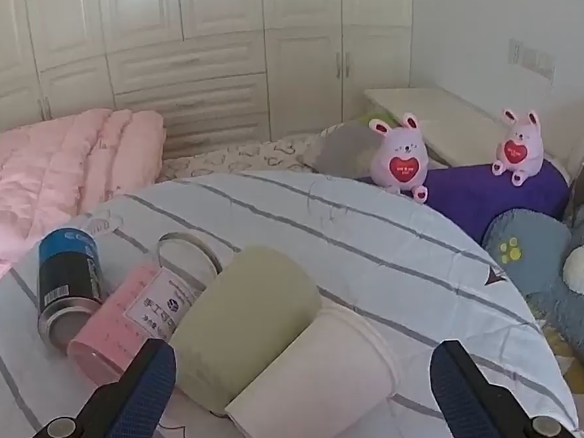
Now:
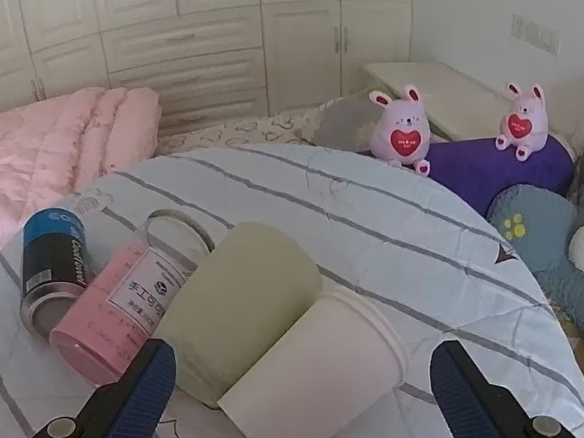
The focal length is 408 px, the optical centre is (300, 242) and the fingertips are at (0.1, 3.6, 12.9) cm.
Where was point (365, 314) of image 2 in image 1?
[362, 330]
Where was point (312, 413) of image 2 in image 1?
[311, 420]
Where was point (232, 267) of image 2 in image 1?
[239, 287]
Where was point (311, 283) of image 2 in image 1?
[311, 302]
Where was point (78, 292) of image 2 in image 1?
[94, 308]
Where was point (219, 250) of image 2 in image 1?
[226, 272]
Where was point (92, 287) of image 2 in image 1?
[108, 303]
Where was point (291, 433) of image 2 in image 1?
out of view
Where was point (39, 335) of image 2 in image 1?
[54, 346]
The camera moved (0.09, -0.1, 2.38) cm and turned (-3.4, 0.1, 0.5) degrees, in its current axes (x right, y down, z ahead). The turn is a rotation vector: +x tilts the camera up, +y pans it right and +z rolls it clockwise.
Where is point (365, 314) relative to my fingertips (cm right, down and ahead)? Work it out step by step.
In image 1: (362, 330)
Lens distortion: too large to triangulate
Depth: about 20.8 cm
Right of the camera: about 3.4 cm
Down from the camera: about 3.8 cm
Offset = (right, down, depth) - fingertips = (3.4, 3.8, 20.8) - (0.1, 3.6, 12.9) = (3.3, 0.2, 7.9) cm
If I closed now, would that point be between the fingertips? no
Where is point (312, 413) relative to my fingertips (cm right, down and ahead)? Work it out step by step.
In image 1: (311, 420)
Lens distortion: too large to triangulate
Depth: about 19.2 cm
Right of the camera: about 0.6 cm
Down from the camera: about 8.6 cm
Offset = (right, down, depth) - fingertips = (0.6, 8.6, 19.2) - (0.1, 3.6, 12.9) = (0.5, 5.0, 6.3) cm
If I closed now, would that point be between the fingertips? no
